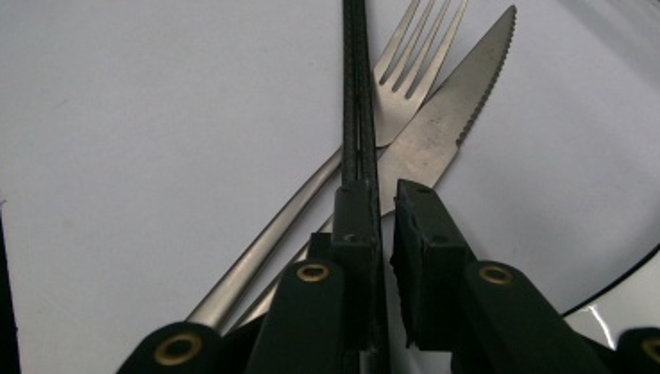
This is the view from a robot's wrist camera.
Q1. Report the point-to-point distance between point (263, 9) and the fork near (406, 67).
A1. 76 millimetres

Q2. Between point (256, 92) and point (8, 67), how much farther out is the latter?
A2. 26 millimetres

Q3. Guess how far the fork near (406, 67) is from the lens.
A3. 141 millimetres

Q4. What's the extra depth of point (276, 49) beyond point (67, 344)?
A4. 39 millimetres

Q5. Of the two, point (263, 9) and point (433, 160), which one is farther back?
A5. Point (263, 9)

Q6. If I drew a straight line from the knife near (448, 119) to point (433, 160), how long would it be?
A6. 17 millimetres

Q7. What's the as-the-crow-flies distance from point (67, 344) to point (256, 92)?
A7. 107 millimetres

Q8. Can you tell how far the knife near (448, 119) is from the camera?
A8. 136 millimetres

